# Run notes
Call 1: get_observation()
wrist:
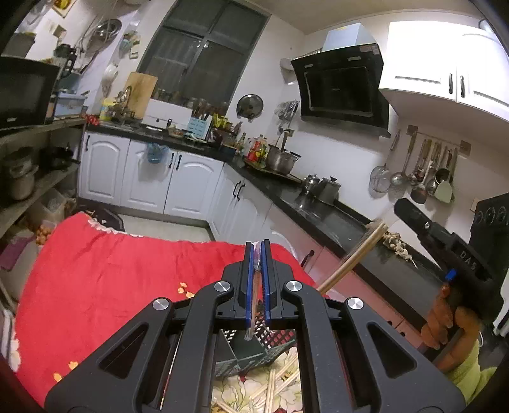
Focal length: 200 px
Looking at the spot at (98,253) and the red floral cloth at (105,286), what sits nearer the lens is the red floral cloth at (105,286).
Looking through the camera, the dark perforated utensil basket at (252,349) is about 24 cm away.
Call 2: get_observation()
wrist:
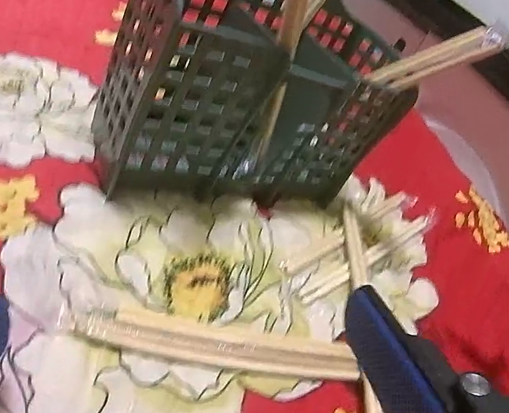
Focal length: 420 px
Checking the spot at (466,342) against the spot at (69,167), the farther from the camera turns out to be the spot at (466,342).
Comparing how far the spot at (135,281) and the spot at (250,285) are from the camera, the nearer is the spot at (135,281).
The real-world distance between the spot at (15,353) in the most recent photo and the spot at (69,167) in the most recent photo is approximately 11 cm.
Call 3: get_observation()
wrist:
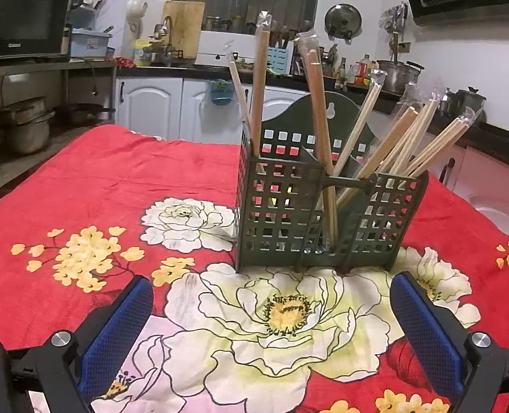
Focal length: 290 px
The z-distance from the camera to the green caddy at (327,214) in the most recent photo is 25 cm.
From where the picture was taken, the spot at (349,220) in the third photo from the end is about 98 cm away.
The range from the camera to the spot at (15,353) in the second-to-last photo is 13 cm.
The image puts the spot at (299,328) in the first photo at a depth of 6 cm.
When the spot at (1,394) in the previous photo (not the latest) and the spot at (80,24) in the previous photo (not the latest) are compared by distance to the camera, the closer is the spot at (1,394) in the previous photo (not the latest).
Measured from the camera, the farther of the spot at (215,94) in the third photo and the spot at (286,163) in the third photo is the spot at (215,94) in the third photo.
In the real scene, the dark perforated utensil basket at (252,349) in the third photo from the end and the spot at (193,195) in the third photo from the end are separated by 153 cm, point to point.
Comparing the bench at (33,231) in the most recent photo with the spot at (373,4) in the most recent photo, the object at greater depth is the spot at (373,4) in the most recent photo.
